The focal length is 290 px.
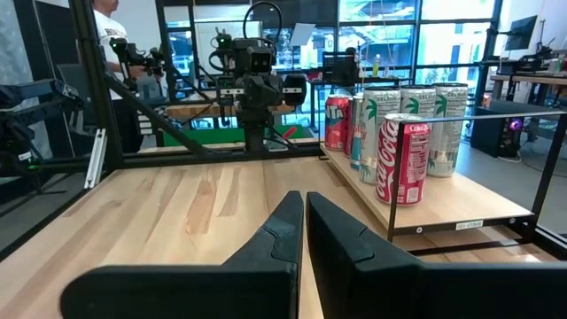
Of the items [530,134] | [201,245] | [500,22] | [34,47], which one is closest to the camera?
[201,245]

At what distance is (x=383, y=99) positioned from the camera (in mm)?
435

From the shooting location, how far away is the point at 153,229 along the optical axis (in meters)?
0.42

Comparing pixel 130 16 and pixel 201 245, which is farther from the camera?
pixel 130 16

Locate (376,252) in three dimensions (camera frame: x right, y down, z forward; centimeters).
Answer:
(2.1, 2.1, 6.2)

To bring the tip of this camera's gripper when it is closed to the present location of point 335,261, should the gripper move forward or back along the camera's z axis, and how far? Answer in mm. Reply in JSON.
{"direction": "back", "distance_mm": 40}

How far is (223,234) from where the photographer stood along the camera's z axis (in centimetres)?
40.4

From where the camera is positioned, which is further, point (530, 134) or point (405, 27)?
point (405, 27)

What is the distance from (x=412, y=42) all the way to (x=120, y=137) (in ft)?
12.77

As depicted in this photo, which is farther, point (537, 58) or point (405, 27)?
point (405, 27)

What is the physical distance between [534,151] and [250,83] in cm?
356.4

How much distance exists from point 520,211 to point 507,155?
127.20 inches

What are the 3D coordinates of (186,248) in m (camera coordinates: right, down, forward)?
(-0.125, 0.121, 0.376)

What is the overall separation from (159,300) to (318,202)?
0.215 feet

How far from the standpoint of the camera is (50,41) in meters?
2.43

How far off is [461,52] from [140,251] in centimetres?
449.8

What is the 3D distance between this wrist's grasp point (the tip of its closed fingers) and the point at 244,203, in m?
0.39

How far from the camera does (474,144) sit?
10.783 feet

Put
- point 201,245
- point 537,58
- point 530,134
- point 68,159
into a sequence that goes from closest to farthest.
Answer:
point 201,245
point 68,159
point 537,58
point 530,134

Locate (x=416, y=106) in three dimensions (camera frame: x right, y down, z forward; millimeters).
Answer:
(211, -77, 447)

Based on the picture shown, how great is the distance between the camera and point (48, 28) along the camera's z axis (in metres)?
2.42

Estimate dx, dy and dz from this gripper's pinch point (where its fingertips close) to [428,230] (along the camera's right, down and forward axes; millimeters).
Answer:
(176, 76, 255)

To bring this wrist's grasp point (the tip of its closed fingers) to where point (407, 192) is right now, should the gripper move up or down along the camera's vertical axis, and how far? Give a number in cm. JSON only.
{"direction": "down", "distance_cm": 3.1}

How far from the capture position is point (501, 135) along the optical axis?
116.80 inches

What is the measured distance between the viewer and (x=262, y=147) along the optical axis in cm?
73.2

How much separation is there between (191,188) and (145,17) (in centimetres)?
335.2

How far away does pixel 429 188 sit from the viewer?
447 mm
